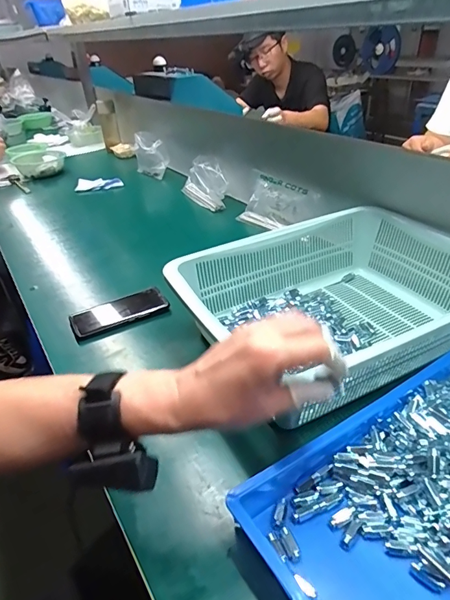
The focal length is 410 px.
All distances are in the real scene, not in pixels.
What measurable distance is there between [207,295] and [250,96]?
1508 millimetres

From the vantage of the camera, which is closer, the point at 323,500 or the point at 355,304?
the point at 323,500

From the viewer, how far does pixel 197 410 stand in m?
0.326

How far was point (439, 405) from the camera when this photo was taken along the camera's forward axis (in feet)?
1.538

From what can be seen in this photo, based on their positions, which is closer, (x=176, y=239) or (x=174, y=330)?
(x=174, y=330)

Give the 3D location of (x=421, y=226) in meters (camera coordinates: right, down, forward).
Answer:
(0.329, -0.123, 0.692)

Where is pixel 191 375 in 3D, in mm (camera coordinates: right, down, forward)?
(-28, 63, 342)

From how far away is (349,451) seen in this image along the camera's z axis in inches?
17.52

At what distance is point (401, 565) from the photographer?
0.364 meters

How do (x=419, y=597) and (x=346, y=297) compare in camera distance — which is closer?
(x=419, y=597)

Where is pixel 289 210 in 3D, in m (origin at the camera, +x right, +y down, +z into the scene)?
(0.145, -0.201, 0.925)

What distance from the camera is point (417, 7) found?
1.517 ft

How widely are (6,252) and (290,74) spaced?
4.770ft

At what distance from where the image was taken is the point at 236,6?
27.48 inches

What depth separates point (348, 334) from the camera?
612 millimetres

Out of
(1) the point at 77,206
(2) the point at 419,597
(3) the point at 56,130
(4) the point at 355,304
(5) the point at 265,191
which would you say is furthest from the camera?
(3) the point at 56,130

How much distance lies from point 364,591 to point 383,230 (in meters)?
0.564

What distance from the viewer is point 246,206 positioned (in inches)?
42.35

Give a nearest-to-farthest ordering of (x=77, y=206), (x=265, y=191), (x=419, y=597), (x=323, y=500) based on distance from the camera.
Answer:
(x=419, y=597), (x=323, y=500), (x=265, y=191), (x=77, y=206)

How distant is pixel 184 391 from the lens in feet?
1.087

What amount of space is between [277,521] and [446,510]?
15.7cm

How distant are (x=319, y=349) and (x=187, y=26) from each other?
0.828m

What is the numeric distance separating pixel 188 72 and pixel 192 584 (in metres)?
1.445
